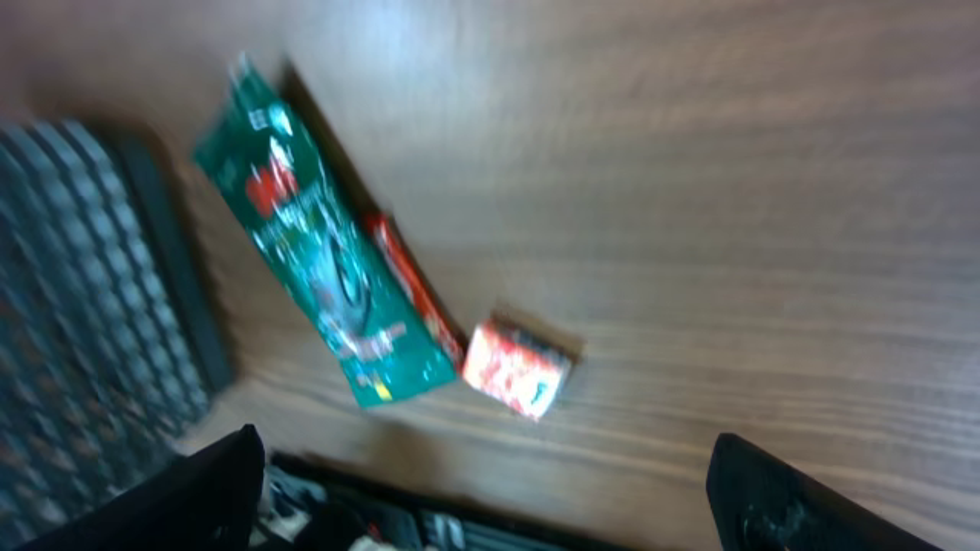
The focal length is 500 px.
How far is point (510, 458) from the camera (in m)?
0.446
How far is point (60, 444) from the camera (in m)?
0.425
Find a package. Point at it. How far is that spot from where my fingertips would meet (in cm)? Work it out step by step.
Where the fingertips would meet: pixel (484, 456), depth: about 9.5 cm
Package: pixel (256, 155), depth: about 40.5 cm
Forward = object depth - fingertip depth = 40.5 - 9.5 = 31.0 cm
Right of the fingertips: about -18.7 cm
Down from the fingertips: about -13.2 cm
Straight-line distance = sqrt(forward^2 + right^2 + down^2) = sqrt(31.0^2 + (-18.7)^2 + (-13.2)^2) = 38.5 cm
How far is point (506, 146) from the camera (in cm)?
32.8
